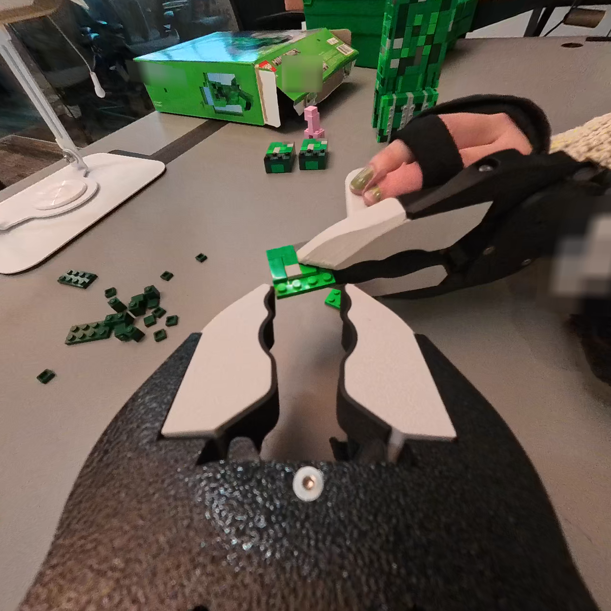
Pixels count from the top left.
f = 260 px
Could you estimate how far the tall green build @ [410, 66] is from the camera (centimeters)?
30
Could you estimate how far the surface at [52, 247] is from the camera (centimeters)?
27
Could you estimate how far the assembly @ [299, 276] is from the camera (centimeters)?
14
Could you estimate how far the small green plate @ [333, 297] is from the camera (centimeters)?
20
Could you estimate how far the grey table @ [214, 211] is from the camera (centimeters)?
29
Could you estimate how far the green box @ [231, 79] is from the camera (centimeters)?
38
